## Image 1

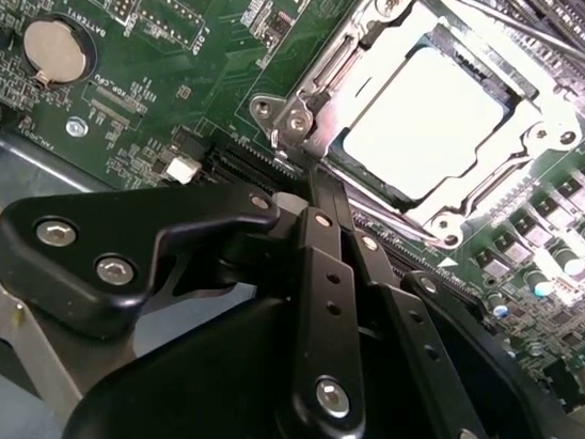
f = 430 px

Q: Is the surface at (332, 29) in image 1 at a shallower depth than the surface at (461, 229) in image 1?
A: yep
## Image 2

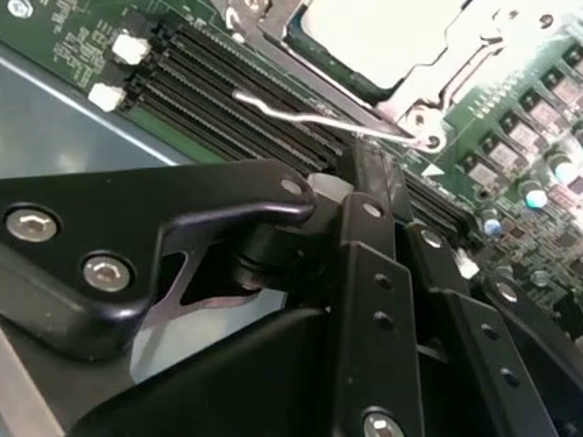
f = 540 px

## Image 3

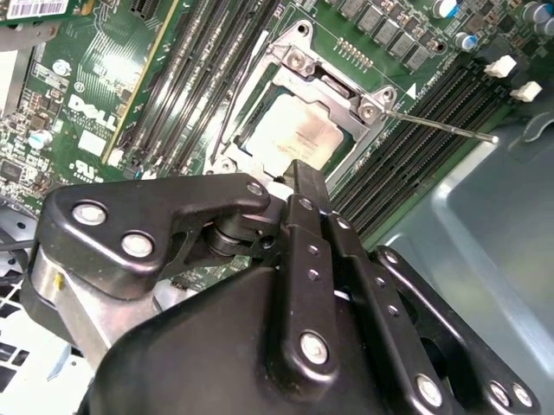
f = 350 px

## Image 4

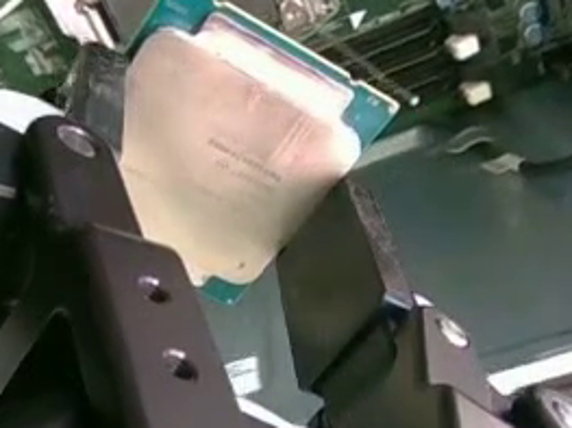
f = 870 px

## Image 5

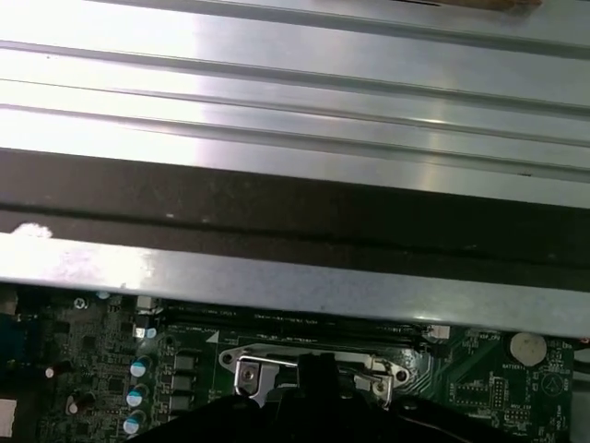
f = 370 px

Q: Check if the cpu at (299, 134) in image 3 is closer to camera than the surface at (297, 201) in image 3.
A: nope
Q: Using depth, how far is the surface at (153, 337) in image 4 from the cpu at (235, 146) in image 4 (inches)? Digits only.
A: 2.8
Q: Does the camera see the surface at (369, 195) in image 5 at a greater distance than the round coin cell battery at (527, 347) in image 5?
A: nope
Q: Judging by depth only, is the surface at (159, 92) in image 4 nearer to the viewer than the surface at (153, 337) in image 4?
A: nope
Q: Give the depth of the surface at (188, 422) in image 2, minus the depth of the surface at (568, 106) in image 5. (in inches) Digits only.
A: -6.5
